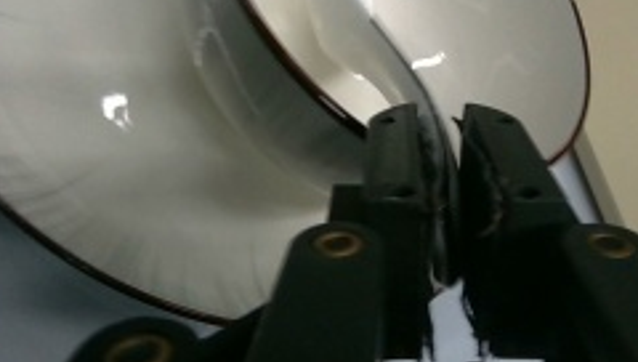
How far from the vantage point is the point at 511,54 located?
0.173 meters

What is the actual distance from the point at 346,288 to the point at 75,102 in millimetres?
117

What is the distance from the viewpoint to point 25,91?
14.8 centimetres

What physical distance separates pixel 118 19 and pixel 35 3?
21mm

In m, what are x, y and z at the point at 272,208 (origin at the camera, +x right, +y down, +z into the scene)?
(-0.013, 0.008, 0.172)

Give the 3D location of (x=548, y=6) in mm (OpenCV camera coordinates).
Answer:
(71, -54, 168)

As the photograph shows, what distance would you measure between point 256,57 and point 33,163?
62mm

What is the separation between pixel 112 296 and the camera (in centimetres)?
15.3

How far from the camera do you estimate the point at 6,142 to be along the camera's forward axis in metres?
0.136

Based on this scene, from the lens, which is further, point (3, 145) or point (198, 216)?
point (198, 216)

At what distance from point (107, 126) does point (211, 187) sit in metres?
0.031

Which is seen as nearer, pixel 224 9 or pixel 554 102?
pixel 224 9

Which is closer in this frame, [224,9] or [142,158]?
[224,9]

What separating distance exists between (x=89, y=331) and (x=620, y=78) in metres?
0.271

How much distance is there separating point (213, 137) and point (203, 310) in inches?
2.09

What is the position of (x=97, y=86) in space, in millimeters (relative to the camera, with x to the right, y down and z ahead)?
(-59, -26, 161)

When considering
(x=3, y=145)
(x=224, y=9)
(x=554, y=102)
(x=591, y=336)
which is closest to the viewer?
(x=591, y=336)

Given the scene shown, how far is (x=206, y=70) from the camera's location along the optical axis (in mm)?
131

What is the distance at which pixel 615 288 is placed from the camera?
61mm

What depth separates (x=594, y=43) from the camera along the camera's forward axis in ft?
0.940

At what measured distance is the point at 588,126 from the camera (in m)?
0.259

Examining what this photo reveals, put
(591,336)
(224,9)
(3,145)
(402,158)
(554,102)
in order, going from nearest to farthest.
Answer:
(591,336) → (402,158) → (224,9) → (3,145) → (554,102)

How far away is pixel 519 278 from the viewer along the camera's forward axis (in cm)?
7.8
